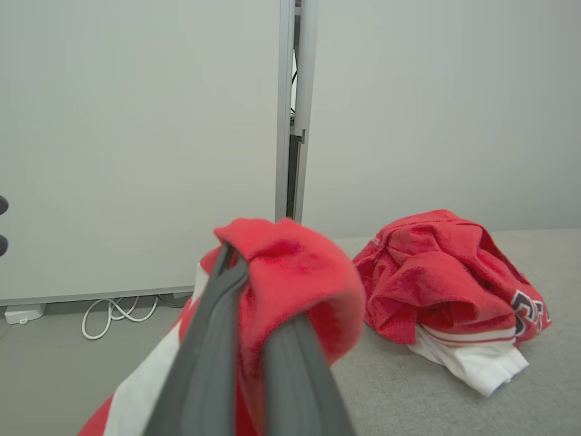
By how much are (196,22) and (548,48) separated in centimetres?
82.4

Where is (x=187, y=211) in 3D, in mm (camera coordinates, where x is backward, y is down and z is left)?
(-712, -16, 259)

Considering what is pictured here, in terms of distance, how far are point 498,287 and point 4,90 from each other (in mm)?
849

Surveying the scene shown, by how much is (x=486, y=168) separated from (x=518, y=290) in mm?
722

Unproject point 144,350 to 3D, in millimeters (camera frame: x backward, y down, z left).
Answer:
(-686, 329, 360)

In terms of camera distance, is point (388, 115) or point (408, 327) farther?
point (388, 115)

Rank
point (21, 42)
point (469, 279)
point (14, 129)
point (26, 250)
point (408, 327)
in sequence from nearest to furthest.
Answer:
point (469, 279)
point (408, 327)
point (21, 42)
point (14, 129)
point (26, 250)

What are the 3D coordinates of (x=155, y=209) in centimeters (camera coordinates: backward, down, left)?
(-68.9, -2.1, 33.3)

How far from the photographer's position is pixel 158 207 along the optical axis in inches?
27.13

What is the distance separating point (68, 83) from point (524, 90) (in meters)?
1.058

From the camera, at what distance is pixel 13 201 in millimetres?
596

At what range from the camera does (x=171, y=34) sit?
55.3 cm

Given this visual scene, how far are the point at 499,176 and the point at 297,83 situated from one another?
2.069ft

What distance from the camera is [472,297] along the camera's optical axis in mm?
232

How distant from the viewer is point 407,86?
2.321 ft

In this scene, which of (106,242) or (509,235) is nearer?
(509,235)

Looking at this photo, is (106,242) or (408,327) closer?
(408,327)

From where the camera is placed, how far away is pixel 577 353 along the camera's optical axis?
301 millimetres

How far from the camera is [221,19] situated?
564mm

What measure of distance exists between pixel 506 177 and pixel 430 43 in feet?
1.470

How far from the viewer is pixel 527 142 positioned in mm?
850

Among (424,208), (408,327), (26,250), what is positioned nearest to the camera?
(408,327)

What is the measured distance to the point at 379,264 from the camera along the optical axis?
1.043 ft
